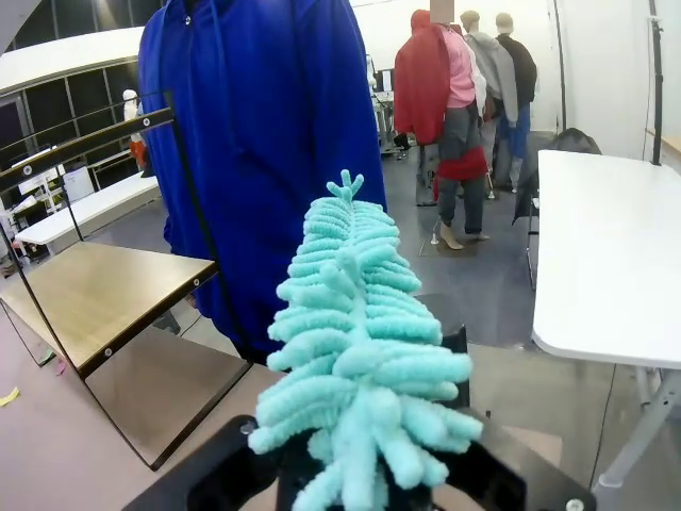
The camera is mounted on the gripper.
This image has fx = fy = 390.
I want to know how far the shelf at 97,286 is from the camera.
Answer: Looks like 42.2 cm.
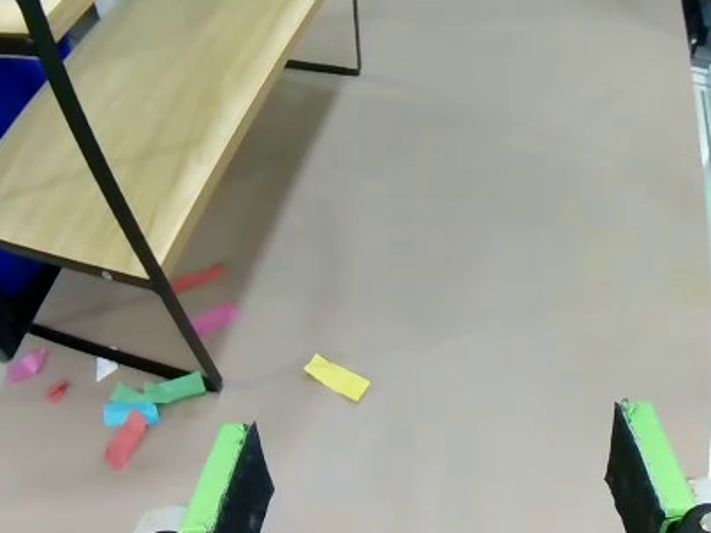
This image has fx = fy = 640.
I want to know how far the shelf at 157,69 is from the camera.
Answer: Looks like 48.6 cm.
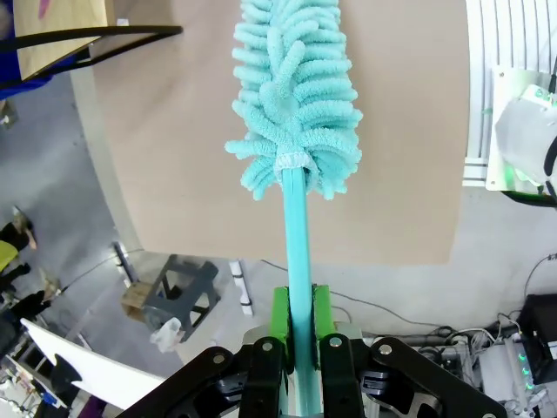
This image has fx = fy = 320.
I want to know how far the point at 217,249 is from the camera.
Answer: Looks like 57.8 cm.
